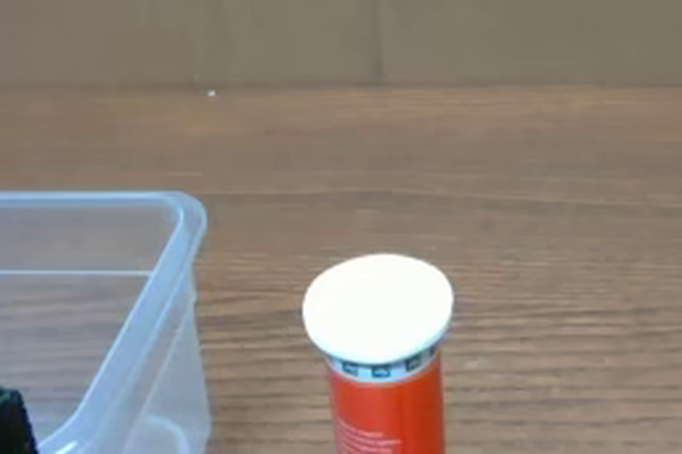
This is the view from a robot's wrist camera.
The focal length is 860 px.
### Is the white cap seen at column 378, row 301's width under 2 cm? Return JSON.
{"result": false}

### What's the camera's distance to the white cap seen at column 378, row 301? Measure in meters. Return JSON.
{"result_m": 0.198}

